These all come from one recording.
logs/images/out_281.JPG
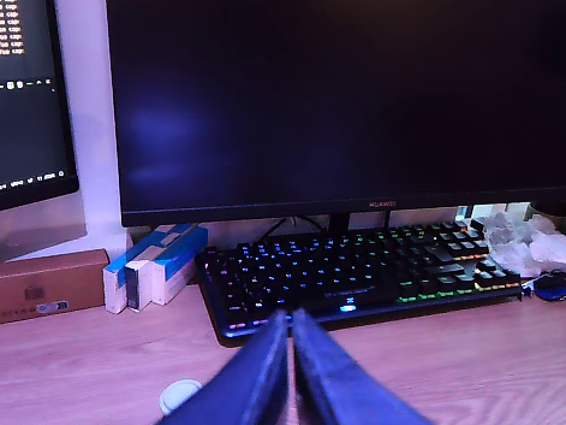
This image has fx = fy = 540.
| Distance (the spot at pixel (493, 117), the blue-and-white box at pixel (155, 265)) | 389 mm |
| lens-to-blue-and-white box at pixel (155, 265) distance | 556 mm |
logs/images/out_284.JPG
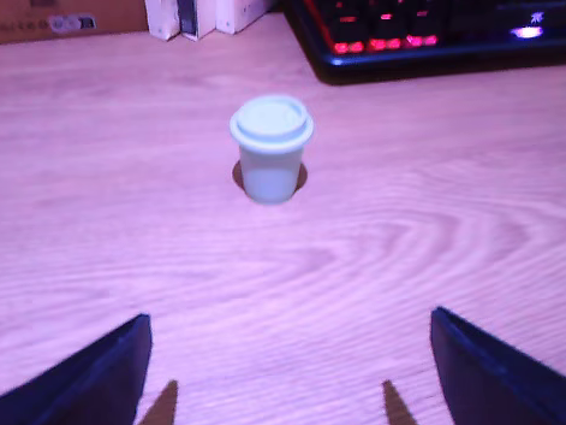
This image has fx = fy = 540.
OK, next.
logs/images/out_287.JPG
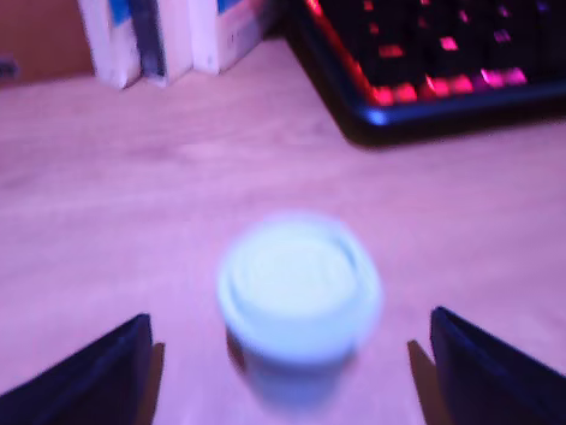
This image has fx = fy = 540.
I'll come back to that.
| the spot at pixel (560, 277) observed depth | 174 mm |
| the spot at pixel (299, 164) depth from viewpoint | 218 mm |
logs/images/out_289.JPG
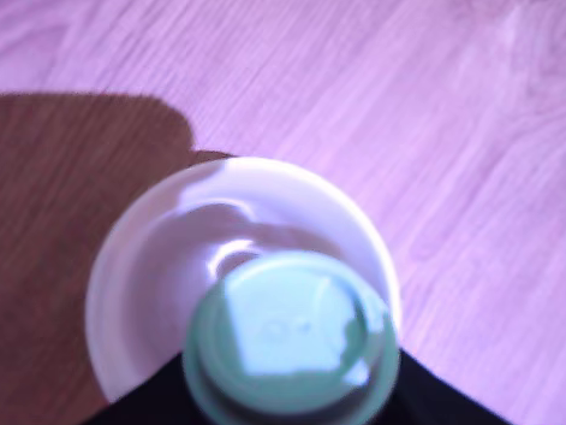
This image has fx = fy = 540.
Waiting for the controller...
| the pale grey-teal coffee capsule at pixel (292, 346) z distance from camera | 82 mm |
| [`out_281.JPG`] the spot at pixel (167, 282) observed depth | 569 mm |
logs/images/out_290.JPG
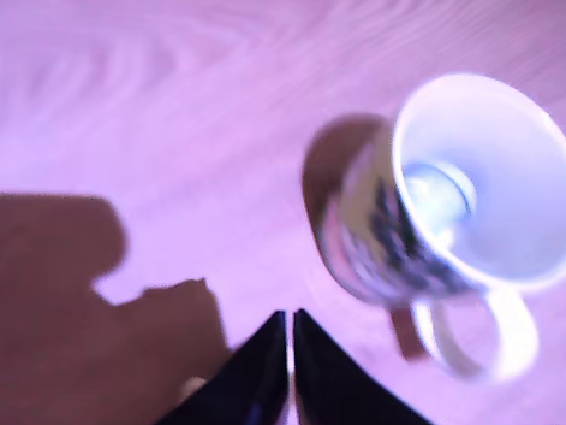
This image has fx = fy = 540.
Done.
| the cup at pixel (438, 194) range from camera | 255 mm |
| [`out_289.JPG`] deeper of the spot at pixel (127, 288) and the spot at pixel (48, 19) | the spot at pixel (48, 19) |
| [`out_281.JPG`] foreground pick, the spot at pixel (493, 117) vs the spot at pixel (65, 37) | the spot at pixel (65, 37) |
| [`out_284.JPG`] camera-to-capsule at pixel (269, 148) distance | 225 mm |
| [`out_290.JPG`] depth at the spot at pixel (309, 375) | 96 mm |
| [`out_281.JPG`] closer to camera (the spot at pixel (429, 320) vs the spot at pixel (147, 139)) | the spot at pixel (147, 139) |
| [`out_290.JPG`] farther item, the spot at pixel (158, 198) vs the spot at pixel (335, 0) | the spot at pixel (335, 0) |
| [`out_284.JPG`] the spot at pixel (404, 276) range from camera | 225 mm |
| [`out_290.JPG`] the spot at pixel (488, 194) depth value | 244 mm |
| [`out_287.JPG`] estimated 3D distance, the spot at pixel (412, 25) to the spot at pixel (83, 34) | 151 mm |
